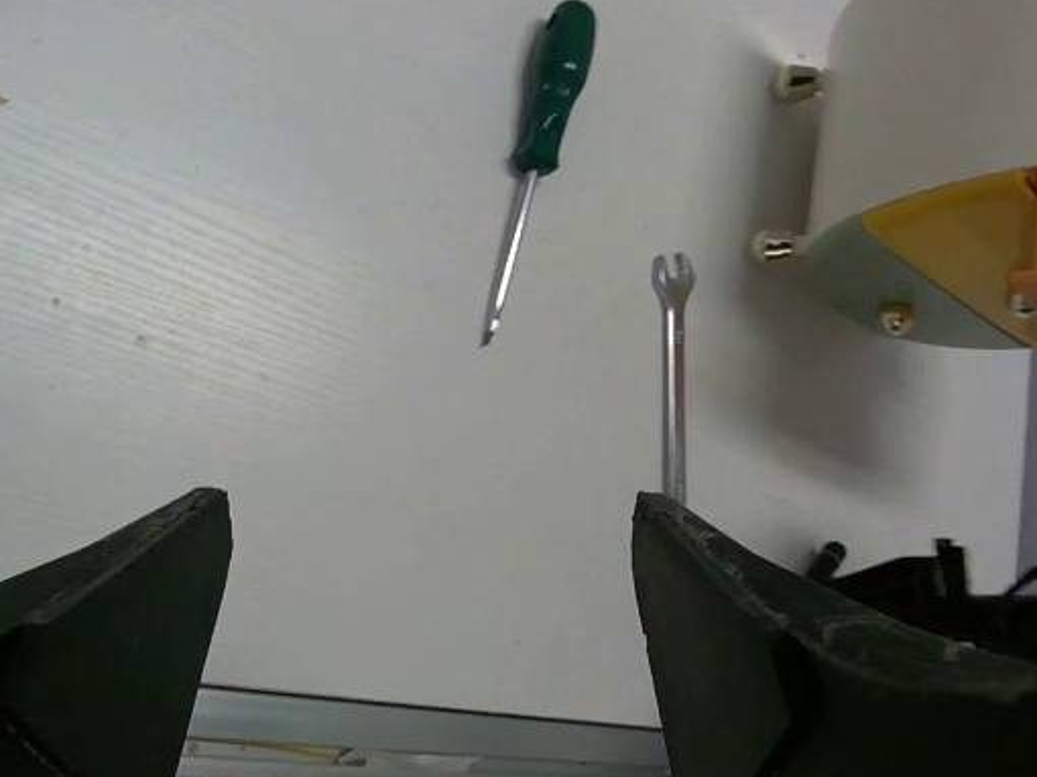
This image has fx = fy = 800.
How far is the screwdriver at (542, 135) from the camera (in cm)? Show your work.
Real size ≈ 19.1 cm
Edge pixels: (491, 340), (576, 1)
Size in the image = √((576 − 491)² + (340 − 1)²) = 349 px
Depth = focal length × real size ÷ size in the image = 800 × 19.1 ÷ 349 = 43.8 cm
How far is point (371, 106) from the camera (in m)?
0.390
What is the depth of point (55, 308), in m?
0.313
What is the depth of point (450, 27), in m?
0.417
